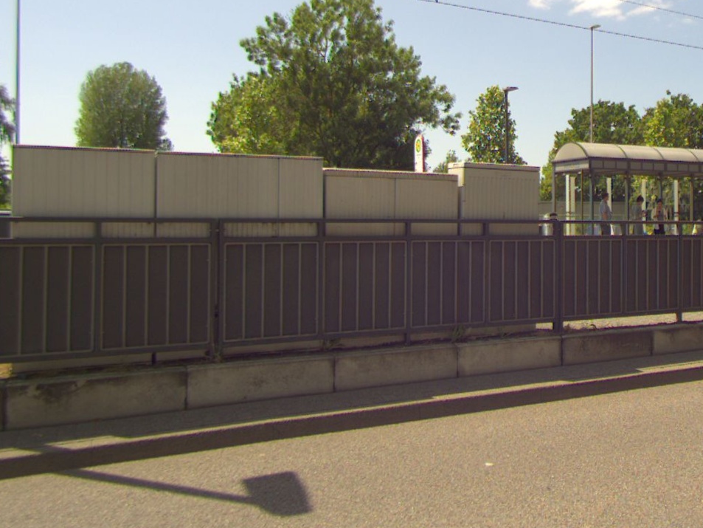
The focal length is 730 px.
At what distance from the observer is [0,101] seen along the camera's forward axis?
57216 mm

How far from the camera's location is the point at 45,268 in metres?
5.01

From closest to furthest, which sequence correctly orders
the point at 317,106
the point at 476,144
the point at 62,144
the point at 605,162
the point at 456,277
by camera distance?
the point at 62,144 < the point at 456,277 < the point at 605,162 < the point at 476,144 < the point at 317,106

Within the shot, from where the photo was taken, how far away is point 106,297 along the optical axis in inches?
202

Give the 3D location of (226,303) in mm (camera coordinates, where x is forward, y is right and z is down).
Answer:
(5359, -835, 257)

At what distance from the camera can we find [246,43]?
49.3 m

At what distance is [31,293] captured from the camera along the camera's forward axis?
4.96 m

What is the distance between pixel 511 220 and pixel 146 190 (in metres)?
2.84

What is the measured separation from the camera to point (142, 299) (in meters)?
5.18

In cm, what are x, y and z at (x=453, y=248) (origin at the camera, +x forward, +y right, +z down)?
(587, 82, -12)

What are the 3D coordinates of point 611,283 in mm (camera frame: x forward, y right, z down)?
(6364, 2356, 193)

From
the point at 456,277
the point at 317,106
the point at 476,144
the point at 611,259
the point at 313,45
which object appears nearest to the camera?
the point at 456,277

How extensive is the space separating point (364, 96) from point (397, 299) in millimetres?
51445

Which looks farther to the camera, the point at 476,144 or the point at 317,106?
the point at 317,106

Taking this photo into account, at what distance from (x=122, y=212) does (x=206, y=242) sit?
56cm

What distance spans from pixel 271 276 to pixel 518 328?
213 centimetres

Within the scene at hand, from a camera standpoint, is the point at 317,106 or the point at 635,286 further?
the point at 317,106

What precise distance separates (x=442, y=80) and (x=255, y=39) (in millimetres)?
13109

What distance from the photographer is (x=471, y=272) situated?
5861mm

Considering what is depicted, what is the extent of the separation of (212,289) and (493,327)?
7.45ft

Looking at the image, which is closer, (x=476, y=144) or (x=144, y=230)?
(x=144, y=230)

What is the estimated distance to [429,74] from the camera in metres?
54.2

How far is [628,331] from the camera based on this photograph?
250 inches
